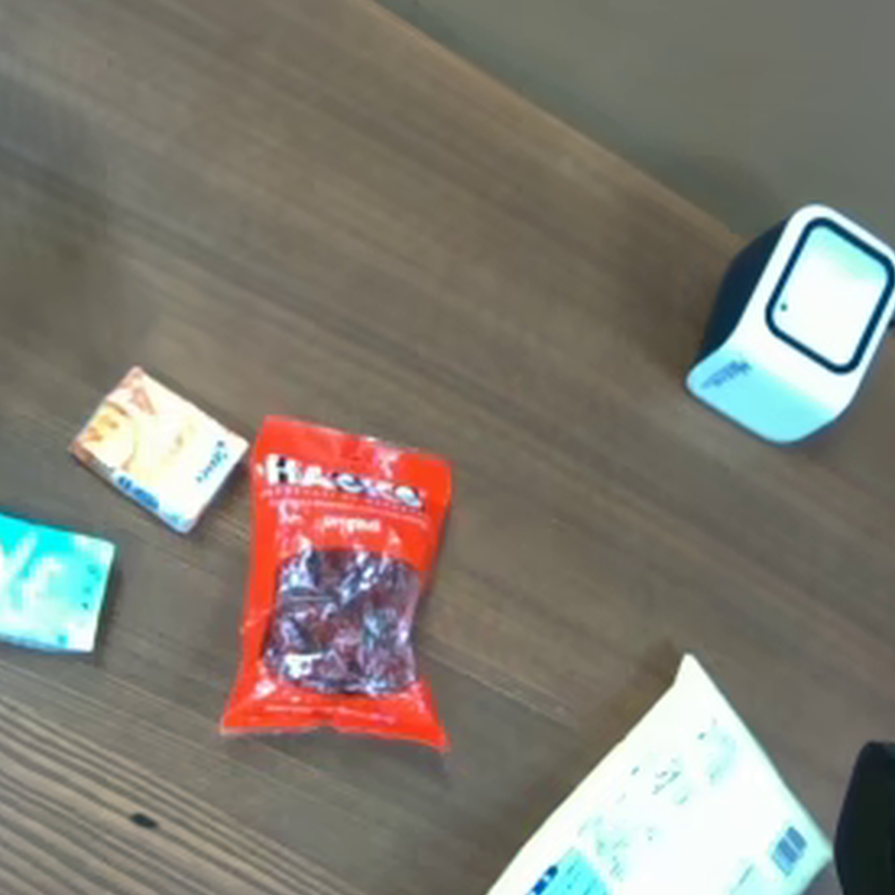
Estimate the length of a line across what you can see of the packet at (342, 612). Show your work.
Physical size ≈ 15.5 cm
Edge pixels: (334, 726), (356, 438)
Size in the image = sqrt((356 - 334)^2 + (726 - 438)^2) = 289 px
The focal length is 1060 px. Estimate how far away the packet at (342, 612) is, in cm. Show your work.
Depth = focal length * physical size / size in the image = 1060 * 15.5 / 289 = 56.9 cm
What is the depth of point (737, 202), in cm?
73.0
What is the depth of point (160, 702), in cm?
51.0
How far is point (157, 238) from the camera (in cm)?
59.1
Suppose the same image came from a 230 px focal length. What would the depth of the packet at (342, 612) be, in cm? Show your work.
Depth = focal length * physical size / size in the image = 230 * 15.5 / 289 = 12.3 cm
